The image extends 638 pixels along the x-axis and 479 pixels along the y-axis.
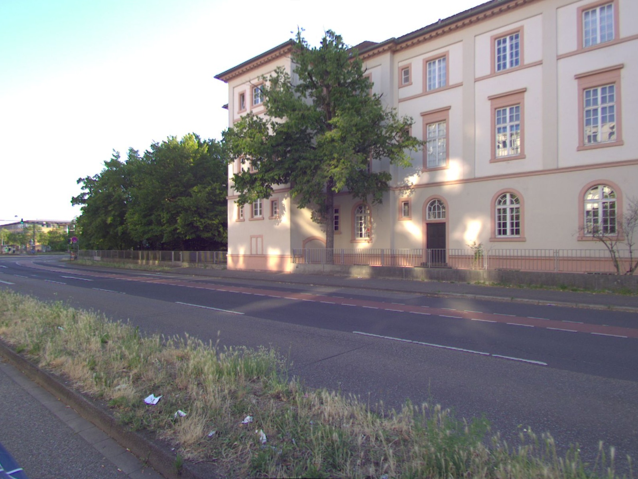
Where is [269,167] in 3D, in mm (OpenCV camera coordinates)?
(-2587, -3635, 20550)

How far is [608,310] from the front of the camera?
10.6 meters

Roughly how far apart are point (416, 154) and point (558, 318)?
1459cm

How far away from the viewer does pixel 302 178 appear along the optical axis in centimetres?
1952

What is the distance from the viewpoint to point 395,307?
10.5 m

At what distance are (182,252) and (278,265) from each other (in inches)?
570

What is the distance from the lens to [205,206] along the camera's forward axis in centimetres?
2986

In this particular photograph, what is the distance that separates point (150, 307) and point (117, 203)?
93.7 feet

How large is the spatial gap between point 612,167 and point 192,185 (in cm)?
2774

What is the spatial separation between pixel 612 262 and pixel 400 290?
9.12m

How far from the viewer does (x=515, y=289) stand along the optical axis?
14215mm

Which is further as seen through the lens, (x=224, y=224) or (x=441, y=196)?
(x=224, y=224)

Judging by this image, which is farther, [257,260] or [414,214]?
[257,260]

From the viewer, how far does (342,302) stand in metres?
11.4

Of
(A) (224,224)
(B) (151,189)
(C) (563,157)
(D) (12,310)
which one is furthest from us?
(A) (224,224)

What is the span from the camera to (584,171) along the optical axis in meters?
17.5

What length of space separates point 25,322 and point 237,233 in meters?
19.3

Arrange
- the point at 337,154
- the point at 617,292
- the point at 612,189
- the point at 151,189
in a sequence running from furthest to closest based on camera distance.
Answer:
the point at 151,189, the point at 612,189, the point at 337,154, the point at 617,292

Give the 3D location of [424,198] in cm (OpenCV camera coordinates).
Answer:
(572, -219, 2204)

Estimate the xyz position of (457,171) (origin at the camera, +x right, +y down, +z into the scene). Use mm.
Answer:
(7125, -3431, 21014)

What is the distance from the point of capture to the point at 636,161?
16393 millimetres

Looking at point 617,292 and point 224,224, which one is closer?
point 617,292

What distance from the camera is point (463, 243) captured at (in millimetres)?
20669
